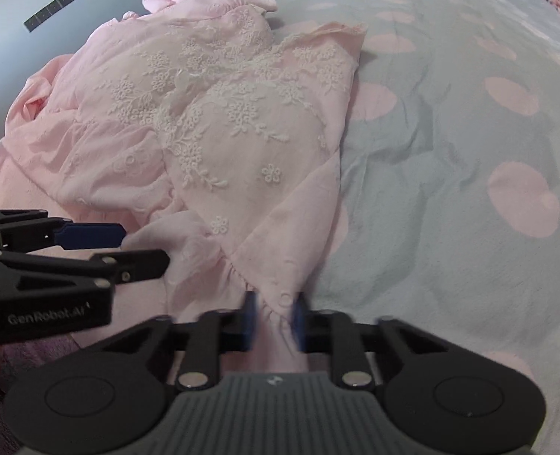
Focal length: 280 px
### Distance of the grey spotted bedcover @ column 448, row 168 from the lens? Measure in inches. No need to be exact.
7 inches.

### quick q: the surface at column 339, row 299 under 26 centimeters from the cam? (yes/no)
Yes.

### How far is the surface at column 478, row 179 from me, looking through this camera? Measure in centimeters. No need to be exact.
17 centimeters.

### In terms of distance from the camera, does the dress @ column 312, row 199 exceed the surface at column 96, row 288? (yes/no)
Yes.

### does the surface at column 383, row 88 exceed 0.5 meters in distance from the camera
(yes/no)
No.

